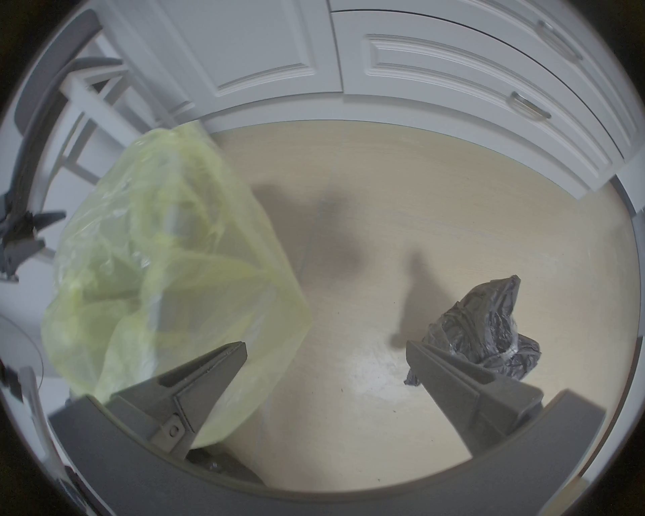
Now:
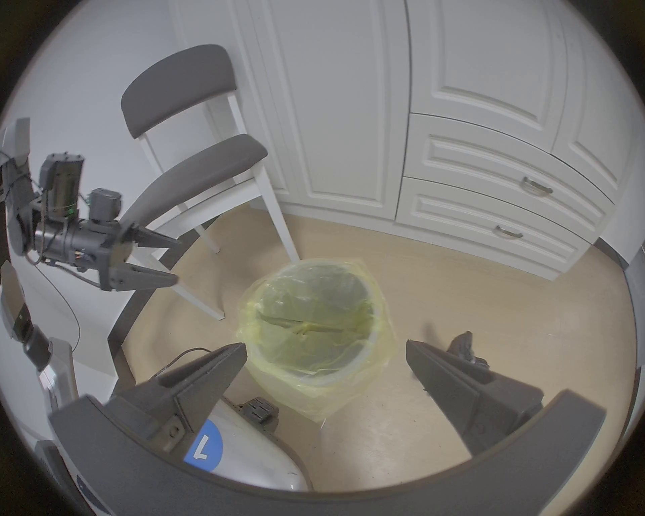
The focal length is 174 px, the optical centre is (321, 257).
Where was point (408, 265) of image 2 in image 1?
[374, 158]
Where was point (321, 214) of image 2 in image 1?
[244, 118]
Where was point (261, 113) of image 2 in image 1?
out of view
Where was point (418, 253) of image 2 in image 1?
[389, 139]
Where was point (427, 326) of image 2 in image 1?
[414, 256]
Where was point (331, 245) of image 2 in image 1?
[257, 153]
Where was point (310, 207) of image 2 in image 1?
[227, 113]
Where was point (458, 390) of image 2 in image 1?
on the gripper
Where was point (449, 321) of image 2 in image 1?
[451, 244]
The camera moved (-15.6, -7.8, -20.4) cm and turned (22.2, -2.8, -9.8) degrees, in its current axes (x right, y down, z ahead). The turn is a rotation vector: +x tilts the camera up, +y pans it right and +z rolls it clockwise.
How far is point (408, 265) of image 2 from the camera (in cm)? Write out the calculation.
Same point in image 1: (374, 158)
Lens distortion: too large to triangulate
Depth by eye ≈ 58.2 cm
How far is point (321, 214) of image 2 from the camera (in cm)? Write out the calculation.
Same point in image 1: (244, 118)
Lens distortion: too large to triangulate
Depth by eye ≈ 77.4 cm
